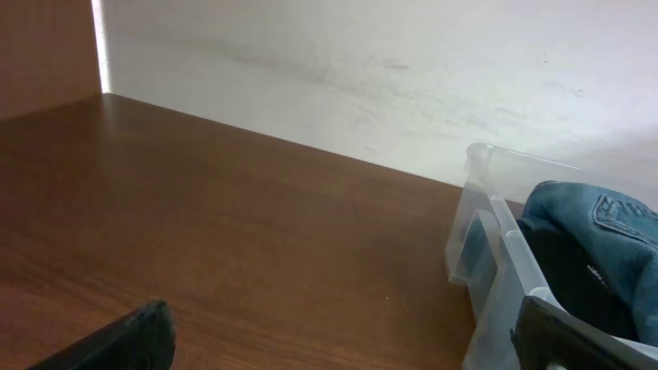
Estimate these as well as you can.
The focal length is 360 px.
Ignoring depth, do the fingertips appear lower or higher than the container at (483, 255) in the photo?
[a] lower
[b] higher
[a]
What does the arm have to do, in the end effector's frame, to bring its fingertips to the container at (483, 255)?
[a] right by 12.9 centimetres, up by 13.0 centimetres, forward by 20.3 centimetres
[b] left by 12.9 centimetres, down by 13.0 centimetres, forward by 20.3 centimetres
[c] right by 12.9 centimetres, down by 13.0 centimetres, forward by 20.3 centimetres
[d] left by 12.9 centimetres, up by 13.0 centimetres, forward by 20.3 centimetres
[c]
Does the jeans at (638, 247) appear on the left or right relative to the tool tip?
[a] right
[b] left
[a]
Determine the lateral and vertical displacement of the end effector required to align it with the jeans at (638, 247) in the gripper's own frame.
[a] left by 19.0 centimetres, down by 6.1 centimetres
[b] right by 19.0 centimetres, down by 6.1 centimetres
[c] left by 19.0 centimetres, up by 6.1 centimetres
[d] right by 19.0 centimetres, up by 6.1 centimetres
[b]
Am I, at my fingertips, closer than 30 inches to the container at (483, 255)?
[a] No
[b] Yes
[b]
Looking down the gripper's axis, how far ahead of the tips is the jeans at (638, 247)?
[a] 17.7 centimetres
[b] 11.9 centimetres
[b]
